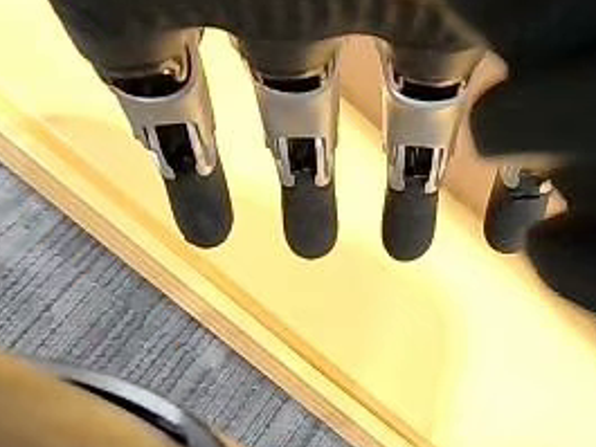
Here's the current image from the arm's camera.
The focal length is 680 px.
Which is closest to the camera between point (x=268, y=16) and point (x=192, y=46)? Point (x=268, y=16).
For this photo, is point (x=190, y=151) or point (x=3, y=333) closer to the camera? Point (x=190, y=151).
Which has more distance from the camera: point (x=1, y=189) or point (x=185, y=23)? Point (x=1, y=189).
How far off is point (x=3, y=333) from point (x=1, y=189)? 4.0 in.
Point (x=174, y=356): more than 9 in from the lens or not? Yes.
